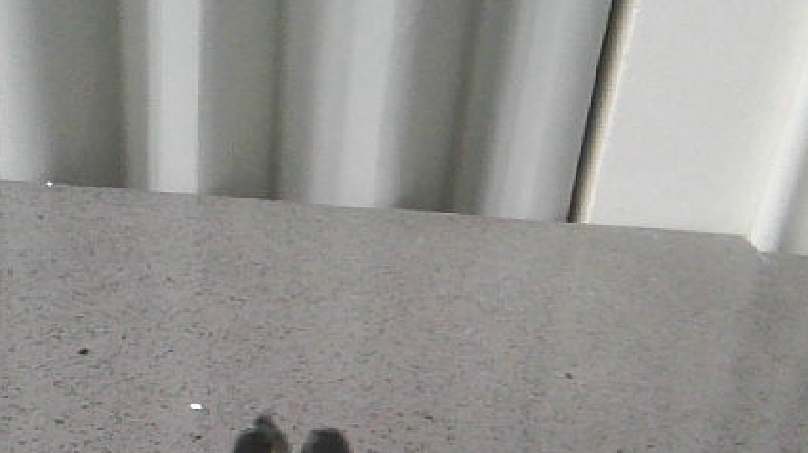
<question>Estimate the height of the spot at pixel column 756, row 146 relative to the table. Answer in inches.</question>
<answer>2.6</answer>
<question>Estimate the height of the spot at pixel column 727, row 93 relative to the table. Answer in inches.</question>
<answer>4.0</answer>
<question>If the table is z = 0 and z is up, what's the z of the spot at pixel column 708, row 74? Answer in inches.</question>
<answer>4.4</answer>
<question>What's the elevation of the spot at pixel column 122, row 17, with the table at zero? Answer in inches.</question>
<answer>4.5</answer>
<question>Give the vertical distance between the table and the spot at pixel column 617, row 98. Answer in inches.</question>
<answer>3.6</answer>
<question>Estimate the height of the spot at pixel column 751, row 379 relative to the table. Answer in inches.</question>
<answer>0.0</answer>
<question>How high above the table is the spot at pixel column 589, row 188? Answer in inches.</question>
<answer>0.9</answer>
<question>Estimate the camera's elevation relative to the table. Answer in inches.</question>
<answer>10.8</answer>
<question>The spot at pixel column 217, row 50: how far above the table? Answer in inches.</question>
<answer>4.0</answer>
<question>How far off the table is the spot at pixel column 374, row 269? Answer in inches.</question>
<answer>0.0</answer>
